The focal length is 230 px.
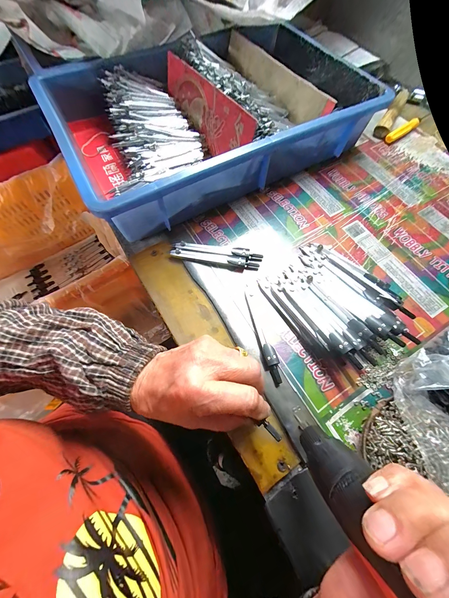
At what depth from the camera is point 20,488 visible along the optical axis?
16.3 centimetres

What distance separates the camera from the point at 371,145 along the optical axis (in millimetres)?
390

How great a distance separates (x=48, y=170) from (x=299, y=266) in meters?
0.615

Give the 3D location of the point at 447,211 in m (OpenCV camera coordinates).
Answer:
(0.326, -0.127, 0.332)

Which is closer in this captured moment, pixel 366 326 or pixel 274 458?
pixel 274 458

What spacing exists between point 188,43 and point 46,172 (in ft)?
1.358

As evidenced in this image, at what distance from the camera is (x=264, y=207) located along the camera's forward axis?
338 mm

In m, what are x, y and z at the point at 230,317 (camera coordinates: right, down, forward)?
(0.007, 0.022, 0.261)

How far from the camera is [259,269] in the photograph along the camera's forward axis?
11.62 inches

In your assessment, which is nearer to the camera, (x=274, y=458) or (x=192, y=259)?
(x=274, y=458)

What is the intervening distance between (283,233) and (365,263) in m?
0.113

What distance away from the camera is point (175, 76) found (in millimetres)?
365

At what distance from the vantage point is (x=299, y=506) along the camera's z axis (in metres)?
0.186

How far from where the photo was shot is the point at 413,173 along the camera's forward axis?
364mm

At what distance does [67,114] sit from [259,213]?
339 millimetres

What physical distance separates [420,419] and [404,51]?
645 millimetres

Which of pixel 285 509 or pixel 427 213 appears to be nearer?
pixel 285 509

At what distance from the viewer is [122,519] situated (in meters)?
0.191

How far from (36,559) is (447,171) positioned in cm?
64.1

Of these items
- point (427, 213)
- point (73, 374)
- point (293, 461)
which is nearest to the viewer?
point (73, 374)

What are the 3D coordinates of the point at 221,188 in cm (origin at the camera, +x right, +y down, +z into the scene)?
(-0.4, -14.5, 30.3)

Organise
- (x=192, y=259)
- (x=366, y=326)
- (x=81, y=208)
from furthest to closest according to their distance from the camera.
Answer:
(x=81, y=208)
(x=192, y=259)
(x=366, y=326)

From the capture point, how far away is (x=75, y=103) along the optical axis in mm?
359
